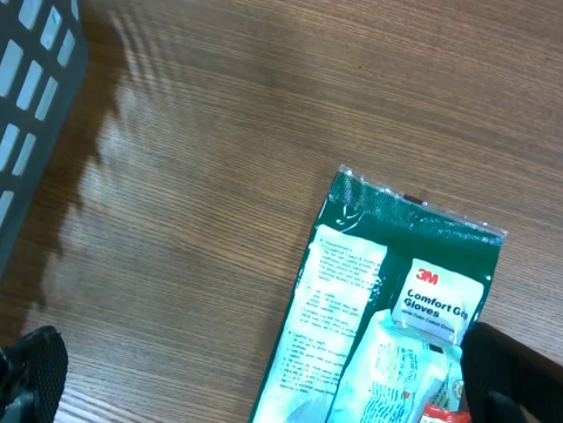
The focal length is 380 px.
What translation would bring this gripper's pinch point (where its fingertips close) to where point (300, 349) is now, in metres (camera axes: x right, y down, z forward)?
(0.018, 0.062, 0.170)

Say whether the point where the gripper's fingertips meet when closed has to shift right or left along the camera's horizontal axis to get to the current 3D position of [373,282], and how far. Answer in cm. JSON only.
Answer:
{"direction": "right", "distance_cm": 7.0}

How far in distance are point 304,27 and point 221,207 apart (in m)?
0.153

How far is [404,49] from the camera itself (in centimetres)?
30.0

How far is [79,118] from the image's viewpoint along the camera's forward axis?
10.87 inches

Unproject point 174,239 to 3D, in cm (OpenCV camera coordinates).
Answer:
(-7.9, 2.0, 27.7)

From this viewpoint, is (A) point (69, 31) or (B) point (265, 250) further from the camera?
(B) point (265, 250)

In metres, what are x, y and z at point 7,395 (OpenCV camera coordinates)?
(-0.052, 0.035, 0.069)

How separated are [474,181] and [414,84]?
0.088 meters

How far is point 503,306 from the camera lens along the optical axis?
0.964ft

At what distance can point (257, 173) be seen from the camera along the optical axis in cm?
28.4

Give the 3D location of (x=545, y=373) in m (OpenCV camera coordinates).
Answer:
(0.050, 0.031, 0.074)

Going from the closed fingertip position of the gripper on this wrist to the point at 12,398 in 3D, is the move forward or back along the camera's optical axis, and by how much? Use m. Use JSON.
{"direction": "back", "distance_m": 0.024}

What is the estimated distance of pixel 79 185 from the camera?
0.273m

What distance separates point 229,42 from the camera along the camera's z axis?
0.288 meters

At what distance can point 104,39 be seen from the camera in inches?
11.06

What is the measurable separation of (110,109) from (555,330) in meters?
0.376

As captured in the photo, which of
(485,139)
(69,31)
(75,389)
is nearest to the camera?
(69,31)

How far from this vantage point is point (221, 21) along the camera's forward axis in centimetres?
28.9

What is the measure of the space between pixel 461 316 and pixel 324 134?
16.6cm

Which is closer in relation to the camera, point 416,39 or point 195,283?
point 195,283

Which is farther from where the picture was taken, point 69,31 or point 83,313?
point 83,313

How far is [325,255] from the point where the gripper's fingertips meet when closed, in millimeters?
182

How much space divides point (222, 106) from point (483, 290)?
0.236m

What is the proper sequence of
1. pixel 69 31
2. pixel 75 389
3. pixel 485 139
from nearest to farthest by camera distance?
pixel 69 31
pixel 75 389
pixel 485 139

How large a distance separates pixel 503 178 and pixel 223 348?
24.9 cm

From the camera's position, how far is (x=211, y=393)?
0.273 metres
